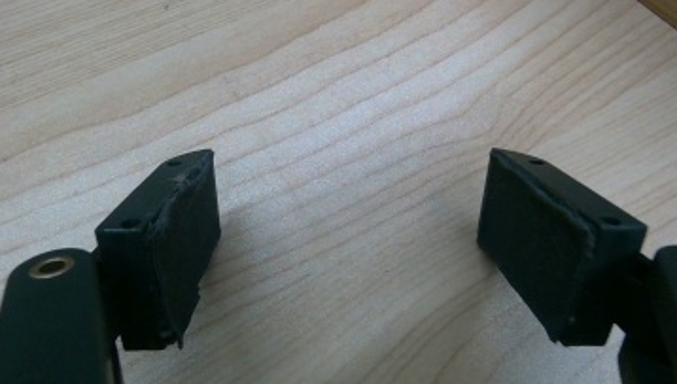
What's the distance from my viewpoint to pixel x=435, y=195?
Maybe 11.0 centimetres.
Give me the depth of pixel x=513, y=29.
Somewhere near 13.8 centimetres.
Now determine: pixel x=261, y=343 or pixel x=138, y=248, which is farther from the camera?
Pixel x=261, y=343 is more distant.
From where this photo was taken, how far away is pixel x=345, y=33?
Roughly 13.4 centimetres from the viewpoint.
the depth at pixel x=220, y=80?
Maybe 12.3 centimetres.
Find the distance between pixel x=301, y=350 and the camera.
Depth: 9.2 centimetres.
